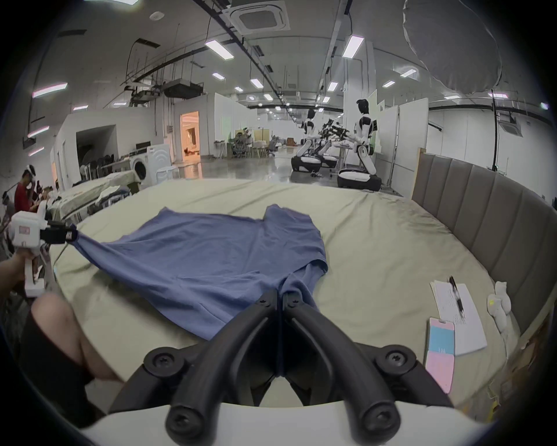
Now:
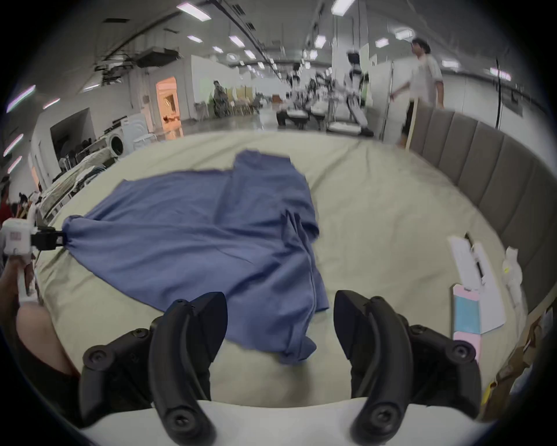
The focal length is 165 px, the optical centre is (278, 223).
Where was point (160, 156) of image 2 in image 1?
[191, 197]
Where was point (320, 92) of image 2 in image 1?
[332, 139]
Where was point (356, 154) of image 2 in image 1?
[362, 210]
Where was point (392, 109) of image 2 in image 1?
[399, 154]
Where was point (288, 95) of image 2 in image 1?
[303, 141]
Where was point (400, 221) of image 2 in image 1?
[391, 271]
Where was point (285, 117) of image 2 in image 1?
[299, 164]
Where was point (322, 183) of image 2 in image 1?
[333, 240]
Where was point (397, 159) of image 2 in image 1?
[398, 212]
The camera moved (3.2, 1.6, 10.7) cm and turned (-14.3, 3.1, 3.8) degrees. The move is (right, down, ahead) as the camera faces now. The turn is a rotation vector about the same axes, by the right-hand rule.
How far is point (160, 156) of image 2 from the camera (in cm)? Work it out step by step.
Match in image 1: (191, 197)
Lens distortion: too large to triangulate
Depth by eye ≈ 60.5 cm
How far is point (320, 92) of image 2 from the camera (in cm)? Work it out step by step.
Match in image 1: (332, 139)
Lens distortion: too large to triangulate
Depth by eye ≈ 357.1 cm
